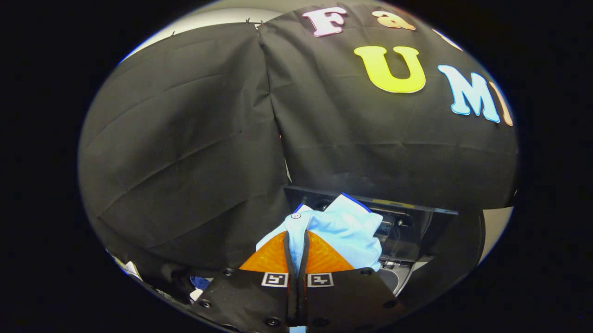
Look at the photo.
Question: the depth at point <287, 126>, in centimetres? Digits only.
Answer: 71.6

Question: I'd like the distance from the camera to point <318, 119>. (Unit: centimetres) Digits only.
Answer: 68.6

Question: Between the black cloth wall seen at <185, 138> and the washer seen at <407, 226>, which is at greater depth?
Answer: black cloth wall

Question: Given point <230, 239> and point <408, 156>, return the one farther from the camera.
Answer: point <230, 239>

